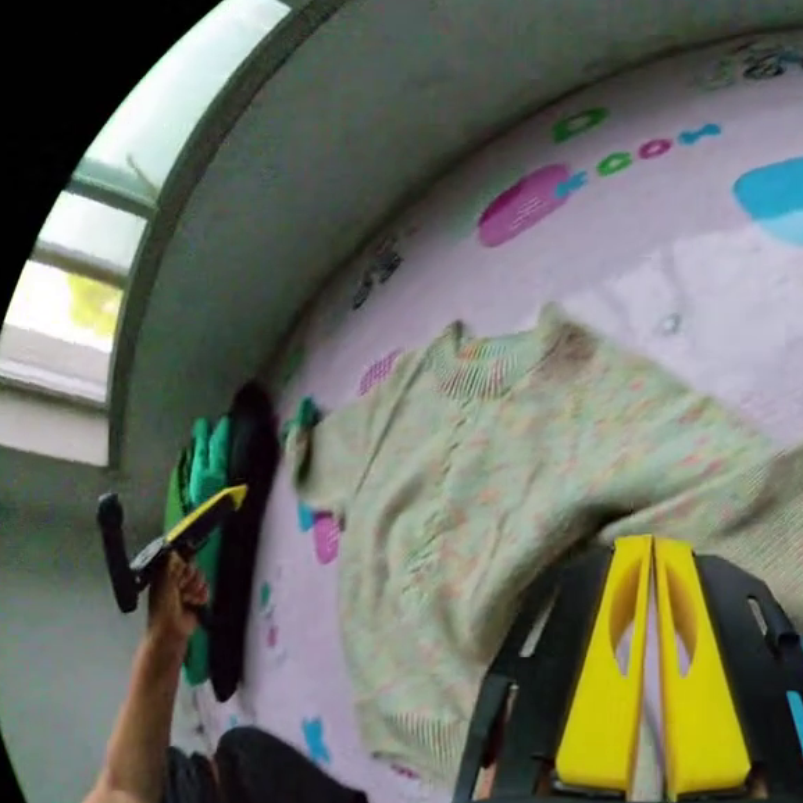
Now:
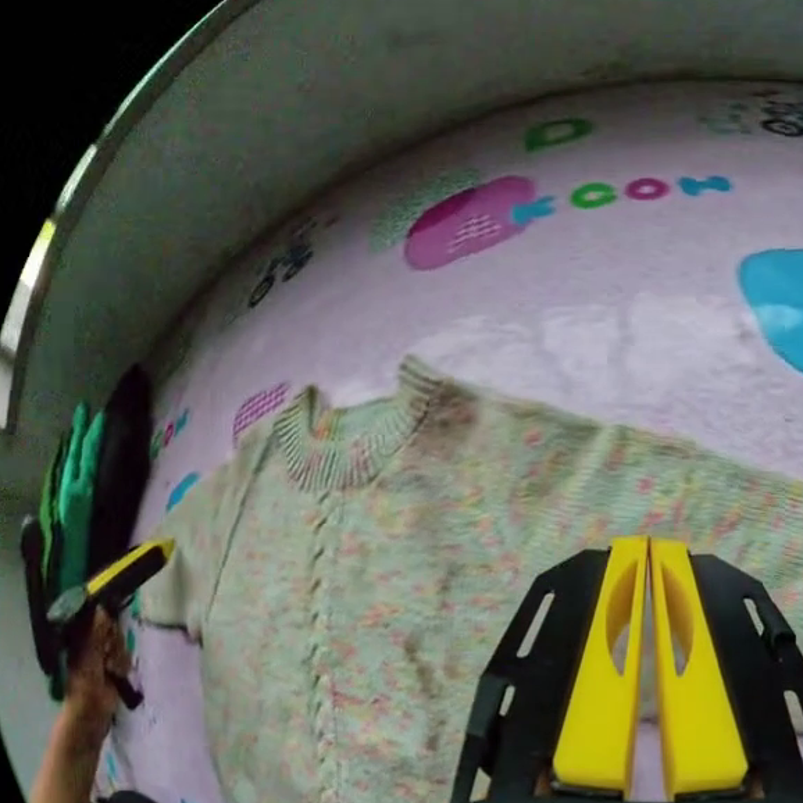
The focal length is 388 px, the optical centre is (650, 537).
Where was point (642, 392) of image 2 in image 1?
[669, 285]
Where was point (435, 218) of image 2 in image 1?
[498, 207]
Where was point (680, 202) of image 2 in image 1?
[682, 151]
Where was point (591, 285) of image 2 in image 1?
[622, 226]
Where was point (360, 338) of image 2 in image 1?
[456, 305]
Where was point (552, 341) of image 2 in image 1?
[599, 269]
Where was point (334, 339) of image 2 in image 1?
[435, 311]
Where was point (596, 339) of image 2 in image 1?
[632, 260]
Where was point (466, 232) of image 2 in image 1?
[522, 214]
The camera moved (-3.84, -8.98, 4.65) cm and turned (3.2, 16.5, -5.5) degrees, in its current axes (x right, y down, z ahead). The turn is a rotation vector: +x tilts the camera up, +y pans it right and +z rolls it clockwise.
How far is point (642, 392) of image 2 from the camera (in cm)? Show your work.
Match in image 1: (669, 285)
Lens distortion: too large to triangulate
Depth by eye ≈ 21.1 cm
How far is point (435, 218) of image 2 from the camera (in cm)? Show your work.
Match in image 1: (498, 207)
Lens distortion: too large to triangulate
Depth by eye ≈ 25.4 cm
